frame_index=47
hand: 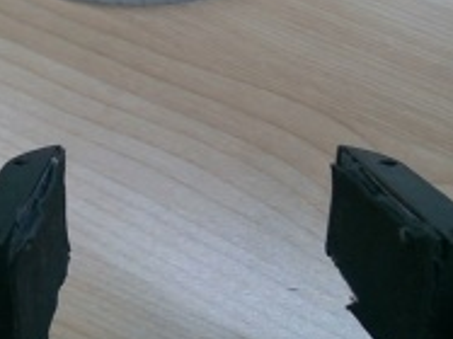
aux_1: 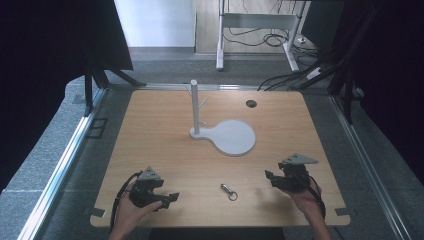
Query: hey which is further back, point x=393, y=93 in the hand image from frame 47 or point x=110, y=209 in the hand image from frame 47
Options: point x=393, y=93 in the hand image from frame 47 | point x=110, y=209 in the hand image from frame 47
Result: point x=393, y=93 in the hand image from frame 47
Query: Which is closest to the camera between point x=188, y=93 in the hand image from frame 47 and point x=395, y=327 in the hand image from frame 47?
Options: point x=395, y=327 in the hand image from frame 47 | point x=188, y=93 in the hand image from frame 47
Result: point x=395, y=327 in the hand image from frame 47
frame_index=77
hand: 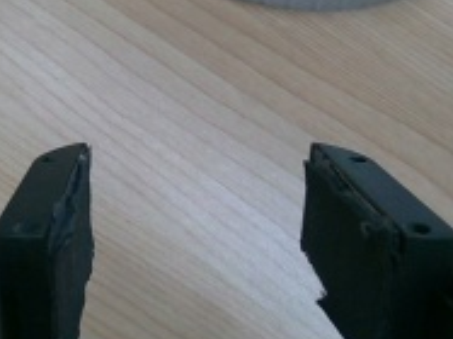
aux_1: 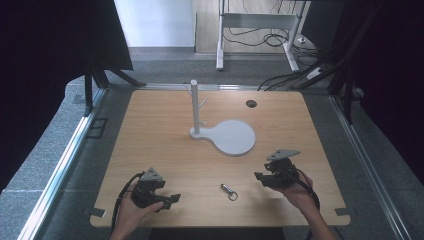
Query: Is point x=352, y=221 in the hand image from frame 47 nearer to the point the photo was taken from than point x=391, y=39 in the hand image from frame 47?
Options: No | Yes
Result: Yes
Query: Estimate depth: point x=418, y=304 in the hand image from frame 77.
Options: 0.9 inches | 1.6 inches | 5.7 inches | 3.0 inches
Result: 3.0 inches
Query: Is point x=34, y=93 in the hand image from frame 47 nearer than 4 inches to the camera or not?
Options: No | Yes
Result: No
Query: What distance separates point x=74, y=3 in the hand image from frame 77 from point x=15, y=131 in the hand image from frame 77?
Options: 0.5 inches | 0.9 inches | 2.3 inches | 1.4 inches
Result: 2.3 inches
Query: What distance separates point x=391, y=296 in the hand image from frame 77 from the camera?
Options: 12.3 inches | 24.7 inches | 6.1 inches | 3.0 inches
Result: 3.0 inches
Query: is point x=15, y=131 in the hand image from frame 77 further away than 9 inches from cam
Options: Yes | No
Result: No
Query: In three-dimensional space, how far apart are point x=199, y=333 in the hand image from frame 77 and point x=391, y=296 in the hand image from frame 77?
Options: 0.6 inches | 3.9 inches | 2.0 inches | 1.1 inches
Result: 3.9 inches
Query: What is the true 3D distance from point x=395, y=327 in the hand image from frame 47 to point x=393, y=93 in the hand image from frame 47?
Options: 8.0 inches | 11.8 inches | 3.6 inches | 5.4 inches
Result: 5.4 inches
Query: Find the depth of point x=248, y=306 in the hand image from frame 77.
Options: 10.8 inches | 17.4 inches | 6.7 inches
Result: 6.7 inches
